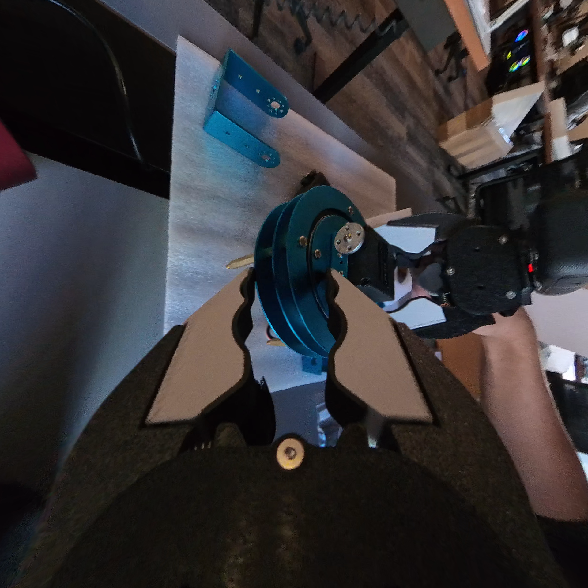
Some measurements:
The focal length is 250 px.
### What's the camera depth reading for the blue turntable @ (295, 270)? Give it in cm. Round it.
13

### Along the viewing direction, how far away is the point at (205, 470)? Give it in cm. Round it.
5

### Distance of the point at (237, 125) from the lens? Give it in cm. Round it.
19

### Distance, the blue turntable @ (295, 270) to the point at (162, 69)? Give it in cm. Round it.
19

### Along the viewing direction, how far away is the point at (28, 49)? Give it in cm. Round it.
14

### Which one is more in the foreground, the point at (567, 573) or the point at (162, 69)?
point at (162, 69)

